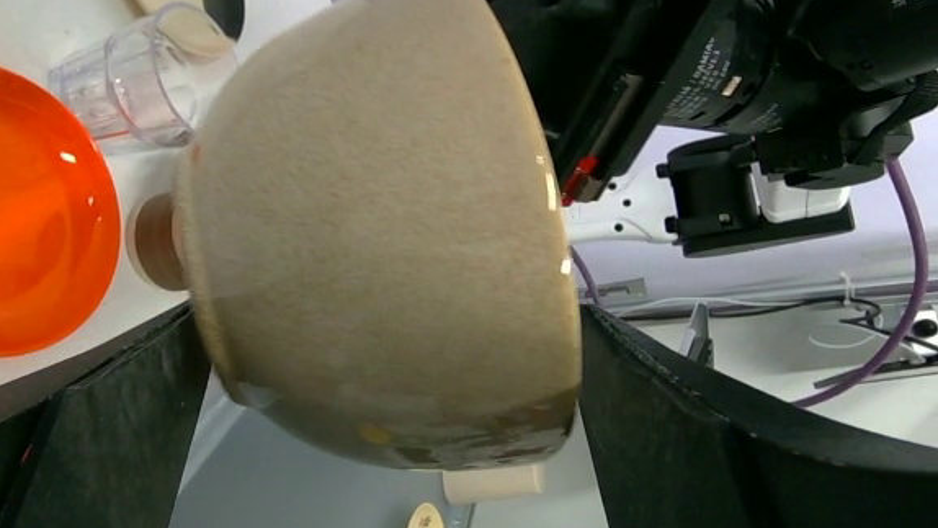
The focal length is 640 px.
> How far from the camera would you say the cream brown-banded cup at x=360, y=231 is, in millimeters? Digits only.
104
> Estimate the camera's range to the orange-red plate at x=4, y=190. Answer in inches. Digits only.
13
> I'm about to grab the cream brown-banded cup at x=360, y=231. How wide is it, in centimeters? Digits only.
7
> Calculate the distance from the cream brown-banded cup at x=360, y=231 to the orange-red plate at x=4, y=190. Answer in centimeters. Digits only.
31
